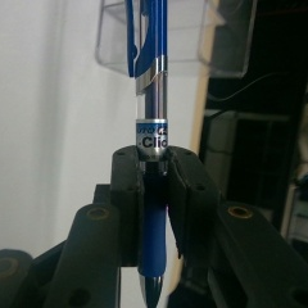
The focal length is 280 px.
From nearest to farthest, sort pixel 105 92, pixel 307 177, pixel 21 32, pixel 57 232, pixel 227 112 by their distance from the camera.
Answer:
pixel 21 32 → pixel 57 232 → pixel 105 92 → pixel 307 177 → pixel 227 112

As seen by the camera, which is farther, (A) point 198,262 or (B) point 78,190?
(B) point 78,190

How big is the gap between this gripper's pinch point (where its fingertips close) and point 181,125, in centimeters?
26.8

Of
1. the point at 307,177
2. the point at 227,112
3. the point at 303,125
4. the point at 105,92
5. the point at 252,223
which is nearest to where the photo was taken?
the point at 252,223

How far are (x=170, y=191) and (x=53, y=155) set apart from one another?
0.427ft

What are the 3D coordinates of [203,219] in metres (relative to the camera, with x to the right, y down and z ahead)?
(0.012, 0.017, 0.073)

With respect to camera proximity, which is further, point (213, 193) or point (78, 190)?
point (78, 190)

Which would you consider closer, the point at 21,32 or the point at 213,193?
the point at 213,193

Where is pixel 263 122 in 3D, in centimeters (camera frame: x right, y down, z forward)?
(57.7, -16.7, 154.2)

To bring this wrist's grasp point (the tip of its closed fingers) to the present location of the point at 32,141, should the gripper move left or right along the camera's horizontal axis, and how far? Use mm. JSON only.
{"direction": "left", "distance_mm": 77}

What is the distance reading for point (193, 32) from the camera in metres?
0.175

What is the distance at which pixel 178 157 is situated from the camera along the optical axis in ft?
0.289

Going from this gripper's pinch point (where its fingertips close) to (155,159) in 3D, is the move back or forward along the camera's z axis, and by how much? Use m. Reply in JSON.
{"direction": "back", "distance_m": 0.025}

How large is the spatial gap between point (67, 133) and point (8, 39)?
0.242ft

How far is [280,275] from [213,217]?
2.2 centimetres

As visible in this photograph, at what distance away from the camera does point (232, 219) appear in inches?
2.62

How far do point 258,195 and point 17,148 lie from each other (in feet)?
5.137

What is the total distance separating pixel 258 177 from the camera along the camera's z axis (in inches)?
61.43

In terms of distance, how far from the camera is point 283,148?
1.507 metres

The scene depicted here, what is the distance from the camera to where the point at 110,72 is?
0.235 meters

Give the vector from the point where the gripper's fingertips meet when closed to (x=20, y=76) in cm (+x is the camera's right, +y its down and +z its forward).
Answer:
(-7.8, -5.3, 4.8)

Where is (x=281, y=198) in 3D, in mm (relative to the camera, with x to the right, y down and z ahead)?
(584, 204, 1347)

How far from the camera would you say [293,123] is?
1.503 meters

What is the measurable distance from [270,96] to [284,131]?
223 millimetres

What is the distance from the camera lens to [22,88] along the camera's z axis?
16.3cm

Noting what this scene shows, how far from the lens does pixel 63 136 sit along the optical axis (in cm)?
19.8

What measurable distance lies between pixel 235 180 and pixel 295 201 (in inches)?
13.62
